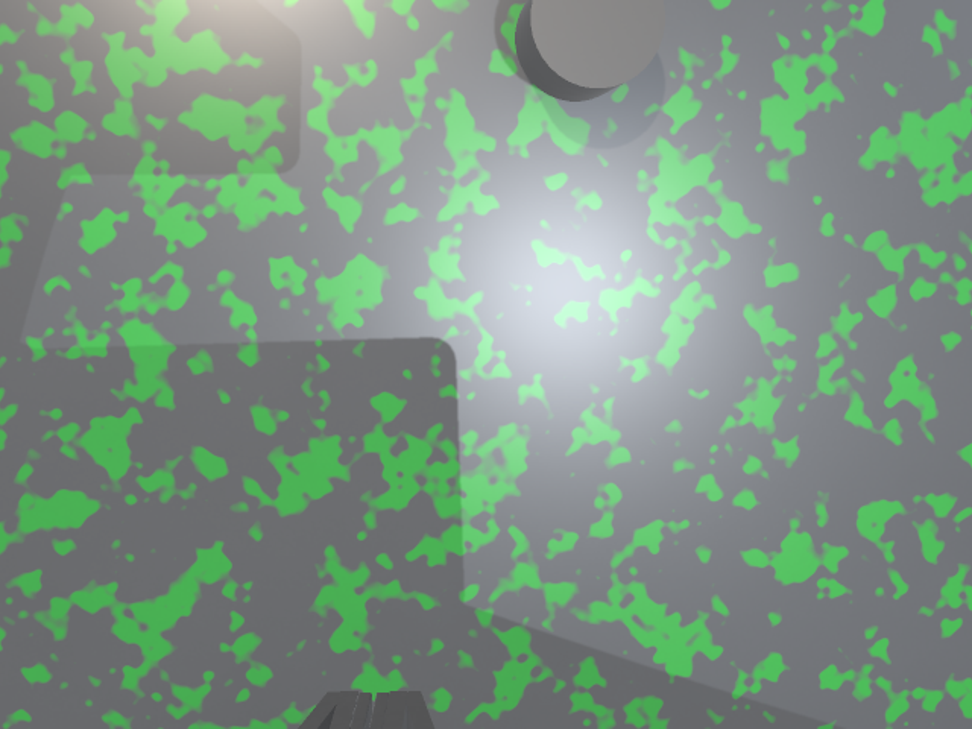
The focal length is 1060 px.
Operator: The cap, left or right of the fingertips, and how much? Reply in plain English.
Robot: The lateral offset of the cap from the gripper fingertips is 31 millimetres to the right.
Operator: The surface at 313,31, left or right of the fingertips, and how much? Reply in plain English.
Robot: The lateral offset of the surface at 313,31 from the gripper fingertips is 22 millimetres to the left.
Operator: The surface at 69,178, left or right of the fingertips, and how much? Reply in plain English.
Robot: The lateral offset of the surface at 69,178 from the gripper fingertips is 71 millimetres to the left.
Operator: The surface at 720,78, left or right of the fingertips, and how much? Reply in plain English.
Robot: The lateral offset of the surface at 720,78 from the gripper fingertips is 61 millimetres to the right.
